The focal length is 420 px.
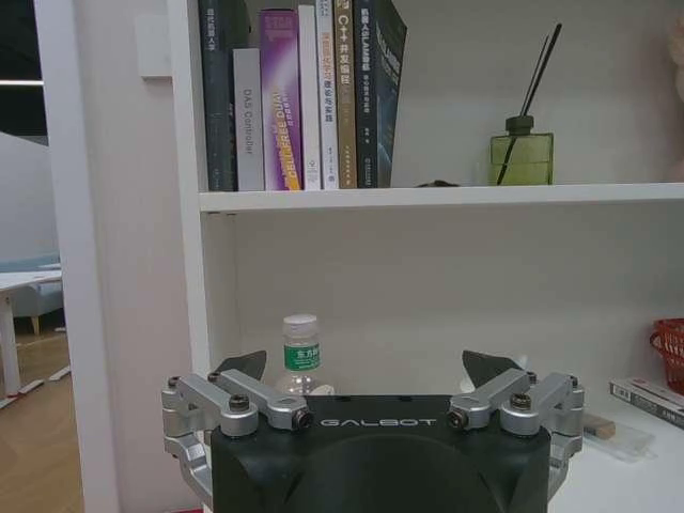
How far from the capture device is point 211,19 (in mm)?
453

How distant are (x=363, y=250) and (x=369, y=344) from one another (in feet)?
0.519

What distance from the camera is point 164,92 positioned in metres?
0.634

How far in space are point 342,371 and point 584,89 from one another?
0.625 meters

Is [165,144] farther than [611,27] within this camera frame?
No

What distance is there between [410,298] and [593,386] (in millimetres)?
380

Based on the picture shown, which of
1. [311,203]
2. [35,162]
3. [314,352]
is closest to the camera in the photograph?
[311,203]

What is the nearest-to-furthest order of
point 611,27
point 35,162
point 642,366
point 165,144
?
1. point 165,144
2. point 611,27
3. point 642,366
4. point 35,162

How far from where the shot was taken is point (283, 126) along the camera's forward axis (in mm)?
477

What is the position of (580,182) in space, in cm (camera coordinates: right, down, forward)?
(34.7, -11.8, 61.1)

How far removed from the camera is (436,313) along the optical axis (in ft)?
2.340

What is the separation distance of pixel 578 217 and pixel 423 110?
328 mm

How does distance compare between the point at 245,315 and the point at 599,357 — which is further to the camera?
the point at 599,357

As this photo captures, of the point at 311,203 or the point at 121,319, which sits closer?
the point at 311,203

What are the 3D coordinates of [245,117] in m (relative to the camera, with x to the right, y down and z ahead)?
(-0.114, -0.170, 0.490)

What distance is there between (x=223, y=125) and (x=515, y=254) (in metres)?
0.513

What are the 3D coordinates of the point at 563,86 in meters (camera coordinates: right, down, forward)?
(0.369, -0.296, 0.698)

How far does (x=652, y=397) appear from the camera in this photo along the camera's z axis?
0.656 meters

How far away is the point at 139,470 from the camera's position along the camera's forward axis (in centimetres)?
69.2

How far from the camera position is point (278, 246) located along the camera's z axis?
0.672 meters

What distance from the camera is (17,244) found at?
4.125 metres

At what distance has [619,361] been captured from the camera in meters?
0.762

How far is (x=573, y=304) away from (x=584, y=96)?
355mm
